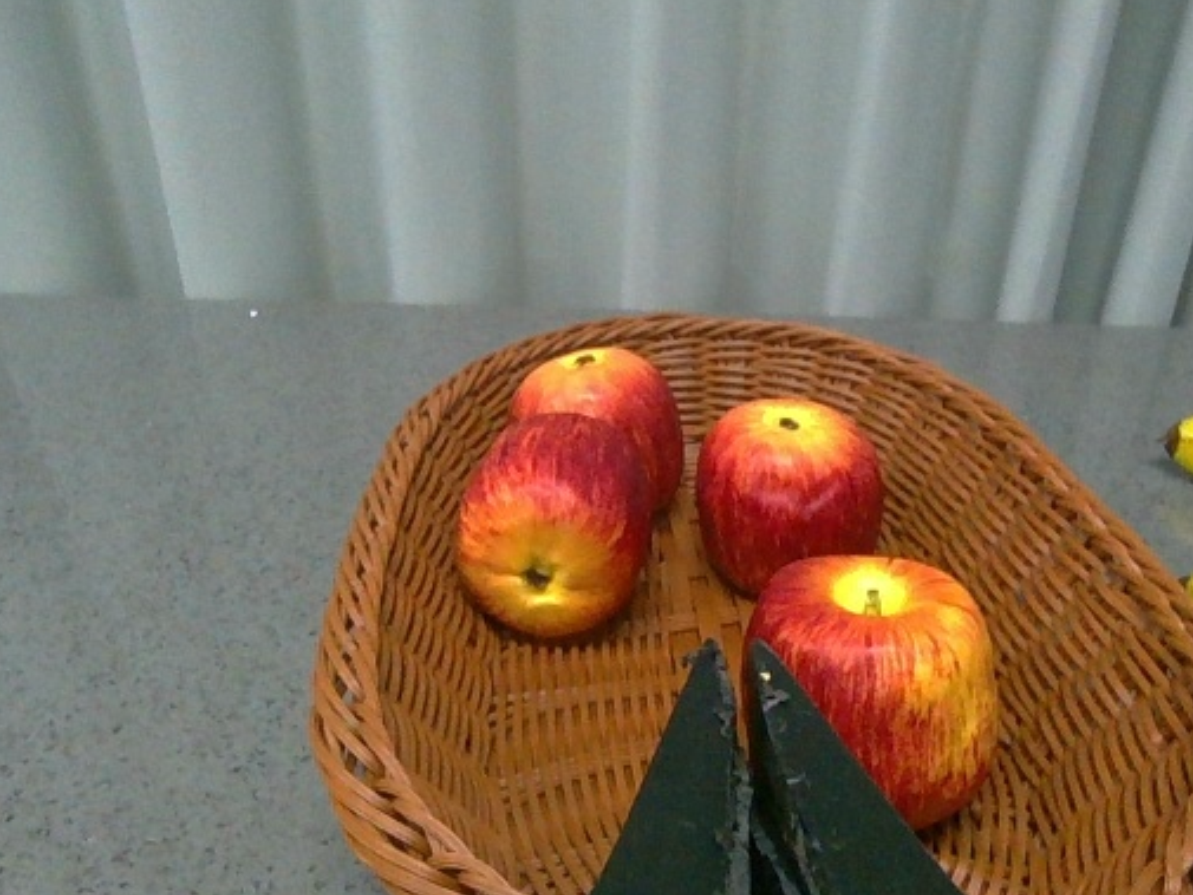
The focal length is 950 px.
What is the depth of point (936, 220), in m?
0.654
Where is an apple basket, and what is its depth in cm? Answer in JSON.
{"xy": [480, 752], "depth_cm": 27.6}
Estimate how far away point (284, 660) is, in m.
0.333
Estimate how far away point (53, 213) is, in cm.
65.4
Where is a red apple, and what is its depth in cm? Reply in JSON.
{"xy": [785, 478], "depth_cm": 32.3}
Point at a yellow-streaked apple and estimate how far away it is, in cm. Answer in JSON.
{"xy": [884, 643], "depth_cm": 22.6}
